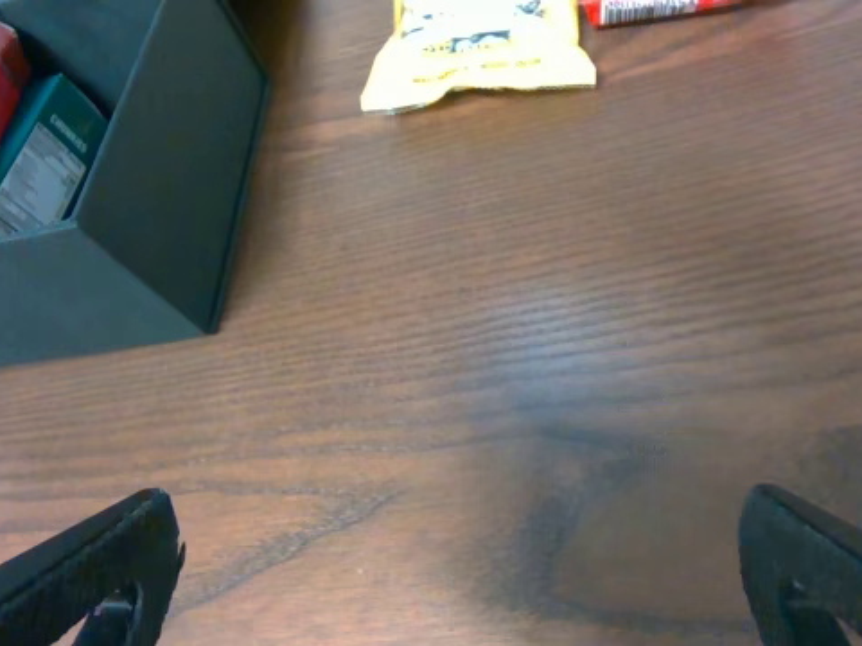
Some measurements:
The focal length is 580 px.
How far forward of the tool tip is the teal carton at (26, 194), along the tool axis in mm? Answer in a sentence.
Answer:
Moving straight along its axis, the tool tip reaches the level of the teal carton at (26, 194) after 223 mm.
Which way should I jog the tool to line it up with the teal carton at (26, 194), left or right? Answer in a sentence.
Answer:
Horizontally, the teal carton at (26, 194) is offset from the gripper to the left.
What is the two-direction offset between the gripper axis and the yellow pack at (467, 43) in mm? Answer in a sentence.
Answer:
The gripper is lined up with the yellow pack at (467, 43) once it moves 7 mm right and 76 mm up.
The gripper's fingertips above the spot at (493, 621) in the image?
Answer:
Yes.
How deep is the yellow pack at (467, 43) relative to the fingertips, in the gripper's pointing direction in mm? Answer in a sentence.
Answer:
Measured along the approach axis, the fingertips are short of the yellow pack at (467, 43) by 234 mm.
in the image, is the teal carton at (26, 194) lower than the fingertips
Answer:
No.
